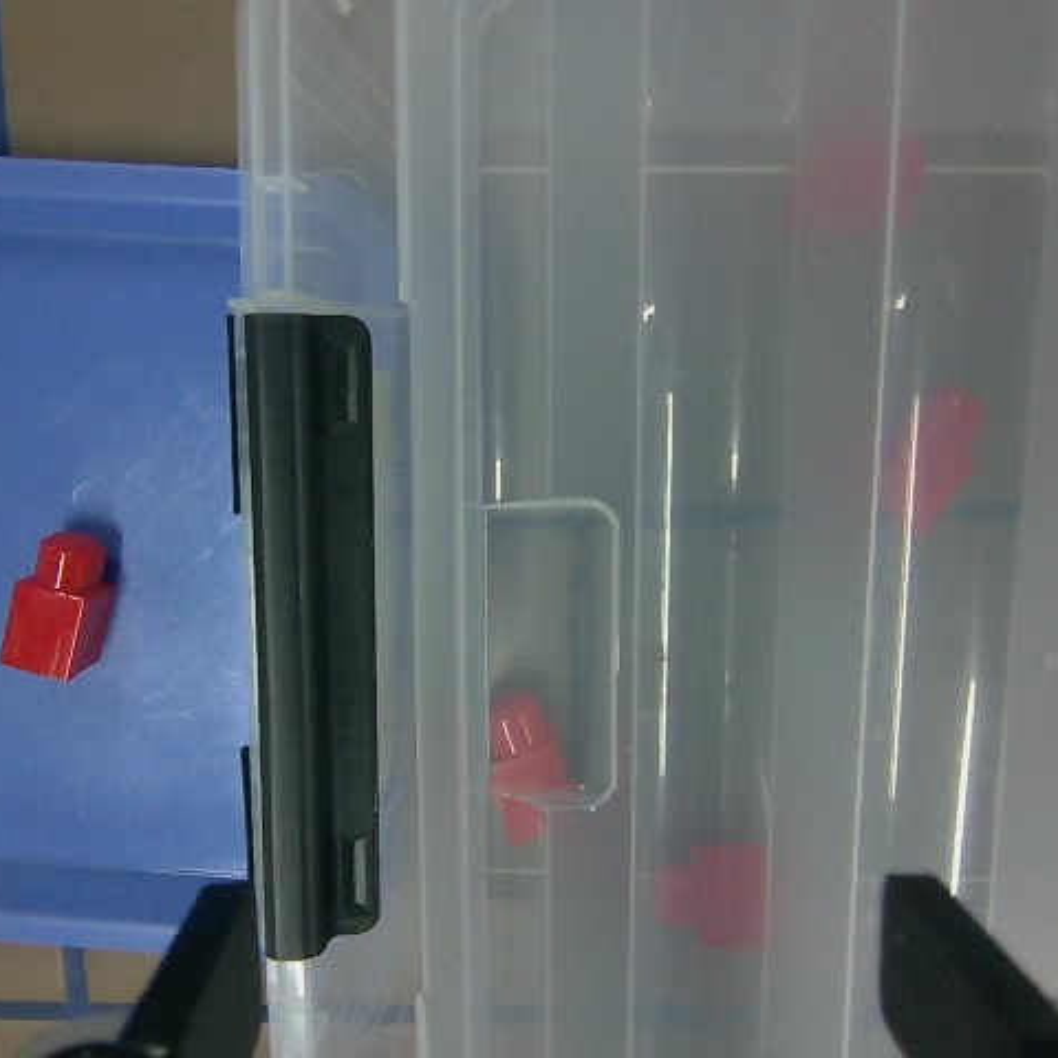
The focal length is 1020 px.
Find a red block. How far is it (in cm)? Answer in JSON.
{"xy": [60, 607], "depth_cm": 42.0}
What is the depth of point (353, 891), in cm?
29.0
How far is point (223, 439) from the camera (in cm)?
43.2
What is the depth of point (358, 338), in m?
0.267
